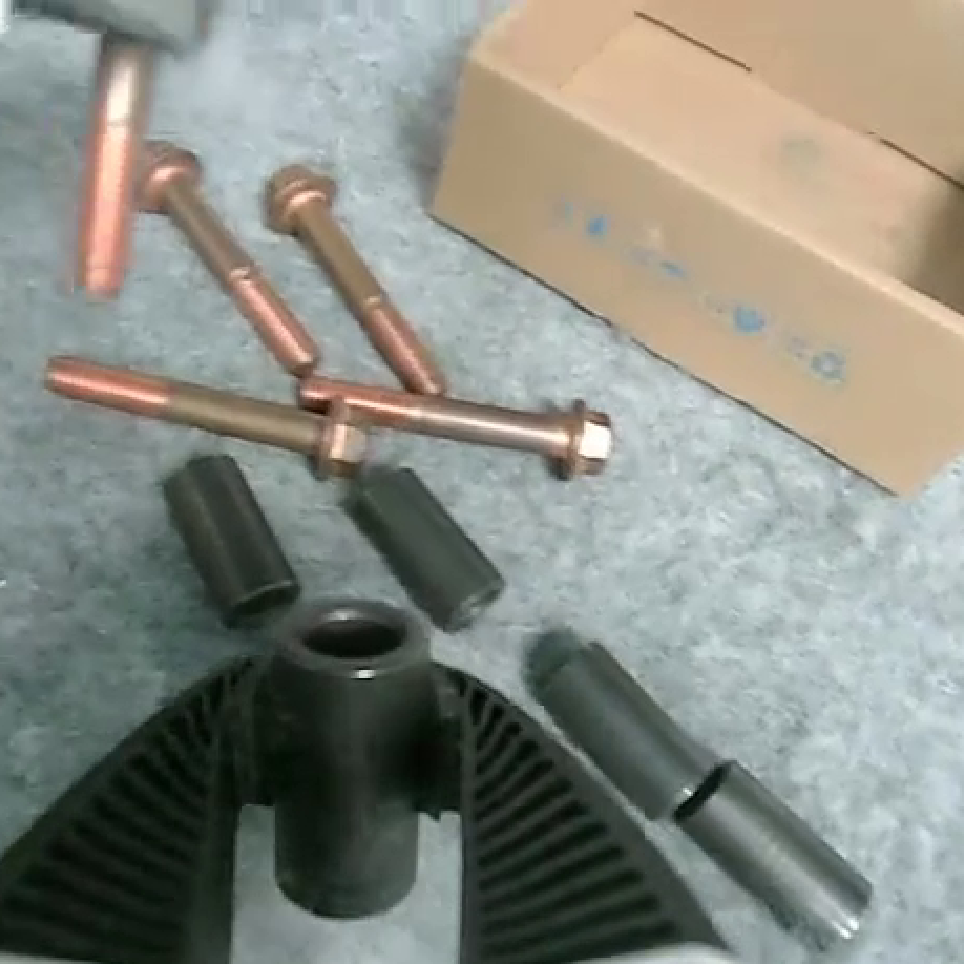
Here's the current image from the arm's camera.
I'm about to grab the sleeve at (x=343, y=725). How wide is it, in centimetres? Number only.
2.4
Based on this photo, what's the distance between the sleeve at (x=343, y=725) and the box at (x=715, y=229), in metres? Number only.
0.171
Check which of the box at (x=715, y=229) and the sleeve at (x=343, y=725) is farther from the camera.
box
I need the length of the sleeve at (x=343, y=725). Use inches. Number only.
1.6
